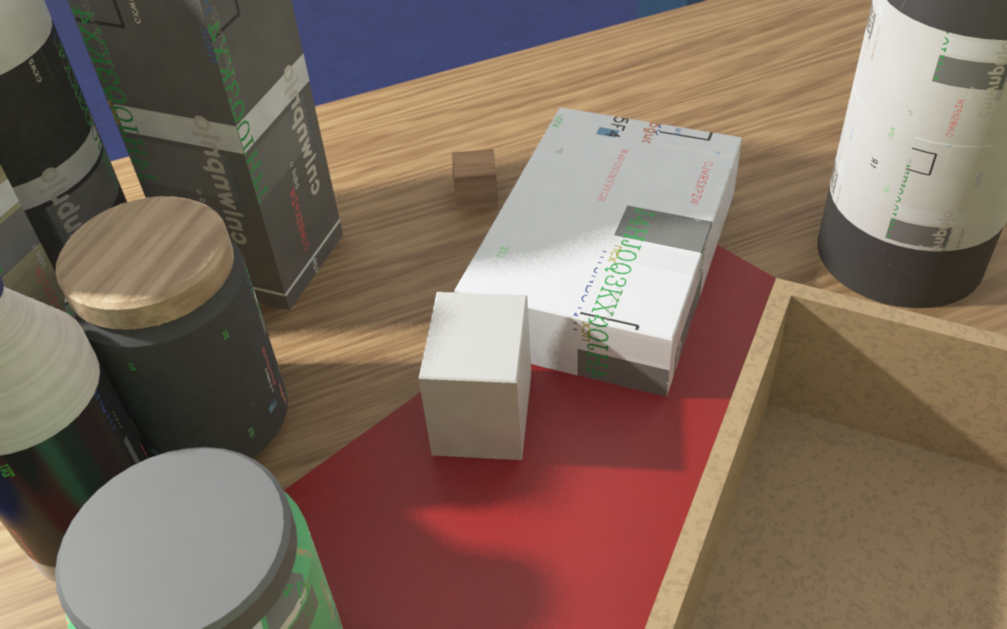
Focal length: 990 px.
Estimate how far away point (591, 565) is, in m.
0.417
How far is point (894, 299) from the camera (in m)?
0.511
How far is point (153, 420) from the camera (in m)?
0.423
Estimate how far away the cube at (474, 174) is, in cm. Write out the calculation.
True size ~ 3.3 cm
Opposite edges: (472, 151), (477, 208)
Apparent size = sqrt((477 - 472)**2 + (208 - 151)**2) = 57 px
Distance = focal length * true size / apparent size = 990 * 3.3 / 57 = 57.3 cm
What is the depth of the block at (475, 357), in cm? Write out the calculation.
True size ~ 7.5 cm
Opposite edges: (470, 457), (479, 294)
Apparent size = sqrt((479 - 470)**2 + (457 - 294)**2) = 163 px
Distance = focal length * true size / apparent size = 990 * 7.5 / 163 = 45.6 cm
